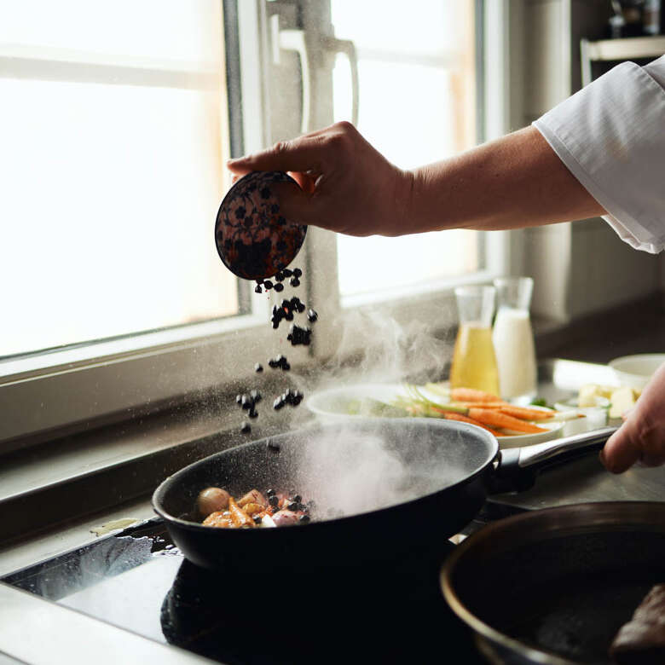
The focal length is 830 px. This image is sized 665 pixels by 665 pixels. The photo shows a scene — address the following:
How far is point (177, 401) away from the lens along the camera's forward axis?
1377 millimetres

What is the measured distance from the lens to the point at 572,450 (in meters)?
0.94

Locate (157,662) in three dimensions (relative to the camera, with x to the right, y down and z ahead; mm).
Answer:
(-154, 291, 735)

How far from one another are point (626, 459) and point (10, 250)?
3.06ft

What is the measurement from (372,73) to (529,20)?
2.15 feet

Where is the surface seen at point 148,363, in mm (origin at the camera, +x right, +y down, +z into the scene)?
(-299, 51, 1355)

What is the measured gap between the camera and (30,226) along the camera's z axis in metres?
1.30

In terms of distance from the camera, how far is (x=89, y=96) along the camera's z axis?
1350 millimetres

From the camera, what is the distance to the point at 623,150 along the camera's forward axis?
102 centimetres

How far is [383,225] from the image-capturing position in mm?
1092

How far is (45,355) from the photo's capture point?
1283 millimetres

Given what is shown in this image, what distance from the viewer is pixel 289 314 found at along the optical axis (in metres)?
1.01

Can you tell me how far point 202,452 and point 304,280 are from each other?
51 cm

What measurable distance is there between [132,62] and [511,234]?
1.30 meters

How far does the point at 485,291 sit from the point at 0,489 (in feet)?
3.17

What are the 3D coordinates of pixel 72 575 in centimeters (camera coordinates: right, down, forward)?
(-29, 27, 93)

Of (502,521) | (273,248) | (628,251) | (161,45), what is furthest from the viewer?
(628,251)

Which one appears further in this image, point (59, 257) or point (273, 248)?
point (59, 257)

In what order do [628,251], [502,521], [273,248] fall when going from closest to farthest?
[502,521] < [273,248] < [628,251]

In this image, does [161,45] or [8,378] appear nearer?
[8,378]

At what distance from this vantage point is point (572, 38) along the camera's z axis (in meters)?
2.30

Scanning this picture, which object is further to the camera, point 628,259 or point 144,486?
point 628,259

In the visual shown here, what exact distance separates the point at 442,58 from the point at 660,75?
4.03 ft
